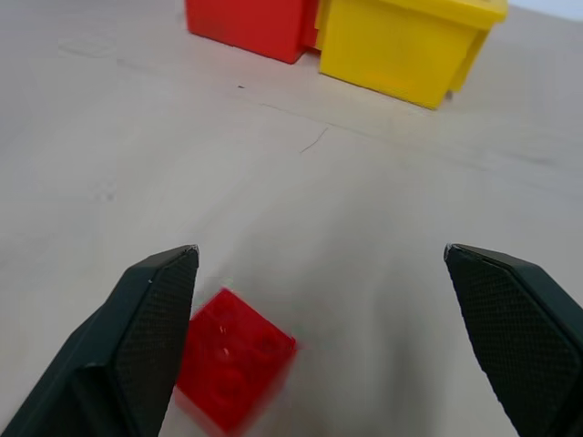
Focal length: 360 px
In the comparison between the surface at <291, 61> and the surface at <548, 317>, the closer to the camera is the surface at <548, 317>.
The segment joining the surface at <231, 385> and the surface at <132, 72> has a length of 23 cm.
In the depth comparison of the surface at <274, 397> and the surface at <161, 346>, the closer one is the surface at <161, 346>.
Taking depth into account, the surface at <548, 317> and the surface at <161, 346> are 7 cm apart.
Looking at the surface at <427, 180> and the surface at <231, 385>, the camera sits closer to the surface at <231, 385>.
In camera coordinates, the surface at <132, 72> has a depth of 25 cm.
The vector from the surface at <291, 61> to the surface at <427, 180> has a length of 15 cm.
